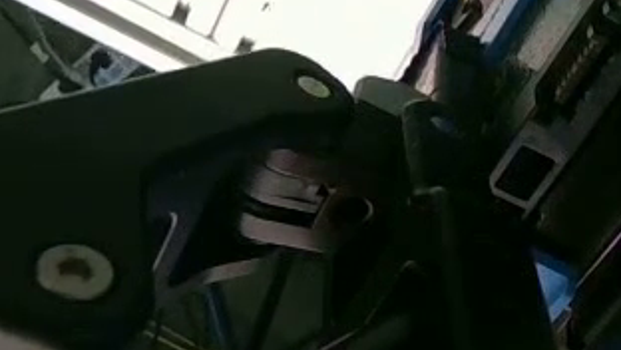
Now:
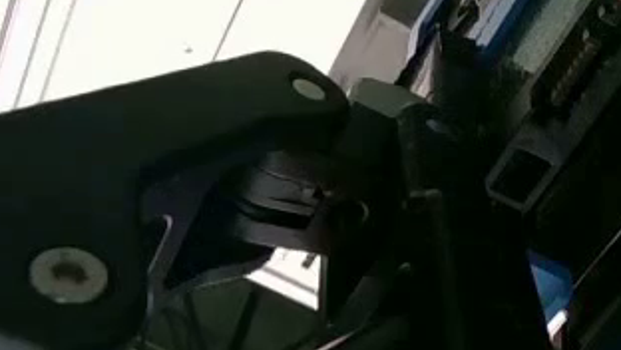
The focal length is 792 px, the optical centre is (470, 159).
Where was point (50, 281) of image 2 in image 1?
on the gripper
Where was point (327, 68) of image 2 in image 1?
out of view
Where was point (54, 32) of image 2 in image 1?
out of view
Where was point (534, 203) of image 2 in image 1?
moved
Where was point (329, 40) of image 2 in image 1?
out of view
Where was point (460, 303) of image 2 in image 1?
on the gripper
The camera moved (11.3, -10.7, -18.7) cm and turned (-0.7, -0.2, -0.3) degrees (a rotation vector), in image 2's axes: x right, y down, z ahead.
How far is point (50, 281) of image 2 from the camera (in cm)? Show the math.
Match in image 1: it moves with the camera, so can't triangulate
Depth ≈ 6.9 cm
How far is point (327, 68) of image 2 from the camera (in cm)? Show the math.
Match in image 1: out of view, so can't triangulate
Depth ≈ 57.4 cm
